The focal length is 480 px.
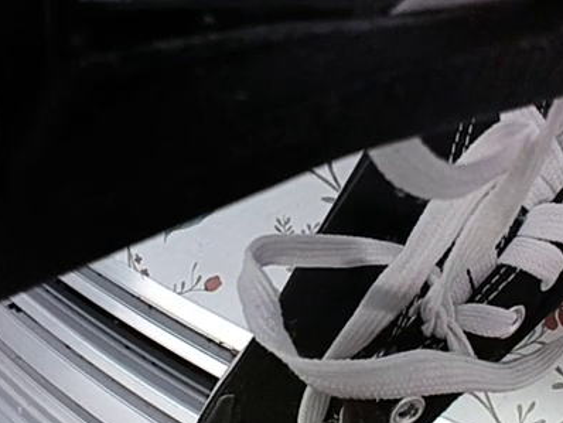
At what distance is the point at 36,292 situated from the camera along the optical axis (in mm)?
238

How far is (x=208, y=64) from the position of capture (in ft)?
0.129

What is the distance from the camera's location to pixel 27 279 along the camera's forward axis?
0.036 m

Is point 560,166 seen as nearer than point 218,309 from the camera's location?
Yes

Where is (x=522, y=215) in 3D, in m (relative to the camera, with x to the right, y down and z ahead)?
(0.061, 0.002, 0.113)

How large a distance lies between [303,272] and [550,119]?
8.0cm

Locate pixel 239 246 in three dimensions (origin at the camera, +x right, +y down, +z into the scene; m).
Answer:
(-0.017, 0.014, 0.192)

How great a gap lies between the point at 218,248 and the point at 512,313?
0.390 feet

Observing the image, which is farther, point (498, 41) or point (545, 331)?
point (545, 331)

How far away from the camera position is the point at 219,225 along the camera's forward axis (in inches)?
7.70

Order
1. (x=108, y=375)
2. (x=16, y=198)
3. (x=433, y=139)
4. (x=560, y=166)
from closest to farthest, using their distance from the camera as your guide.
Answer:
1. (x=16, y=198)
2. (x=560, y=166)
3. (x=433, y=139)
4. (x=108, y=375)

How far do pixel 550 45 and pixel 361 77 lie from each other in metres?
0.019

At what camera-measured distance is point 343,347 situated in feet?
0.400

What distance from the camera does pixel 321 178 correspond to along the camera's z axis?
0.180m

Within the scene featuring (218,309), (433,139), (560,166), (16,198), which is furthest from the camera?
(218,309)

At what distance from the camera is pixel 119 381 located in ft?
0.712

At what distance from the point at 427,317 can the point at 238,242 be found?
9.4cm

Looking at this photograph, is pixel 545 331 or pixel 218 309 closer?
pixel 545 331

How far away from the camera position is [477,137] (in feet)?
0.404

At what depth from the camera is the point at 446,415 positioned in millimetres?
168

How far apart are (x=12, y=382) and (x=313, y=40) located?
287 millimetres

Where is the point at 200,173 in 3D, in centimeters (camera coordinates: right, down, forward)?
(-0.6, -0.3, 3.7)
